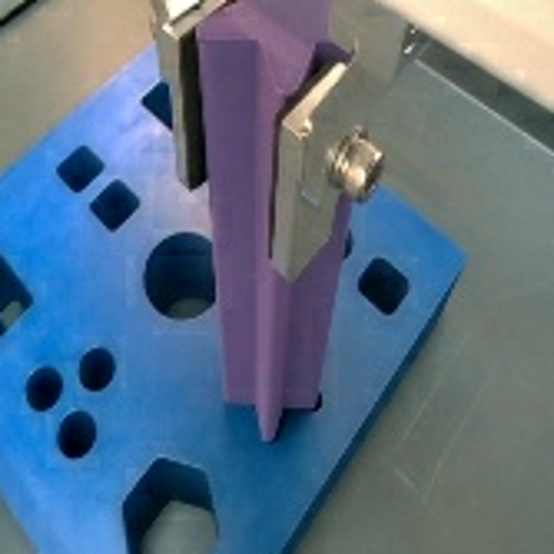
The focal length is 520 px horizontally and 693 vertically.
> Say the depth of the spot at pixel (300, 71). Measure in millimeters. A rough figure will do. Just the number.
120
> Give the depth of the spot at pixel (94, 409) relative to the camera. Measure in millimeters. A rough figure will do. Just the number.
237
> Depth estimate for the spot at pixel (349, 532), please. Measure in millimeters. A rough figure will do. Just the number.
269
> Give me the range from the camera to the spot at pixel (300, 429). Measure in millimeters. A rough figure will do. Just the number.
241
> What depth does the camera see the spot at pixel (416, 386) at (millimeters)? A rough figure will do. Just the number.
308
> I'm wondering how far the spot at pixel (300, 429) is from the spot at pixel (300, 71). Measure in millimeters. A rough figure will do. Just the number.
149
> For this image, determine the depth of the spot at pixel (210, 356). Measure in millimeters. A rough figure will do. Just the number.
253
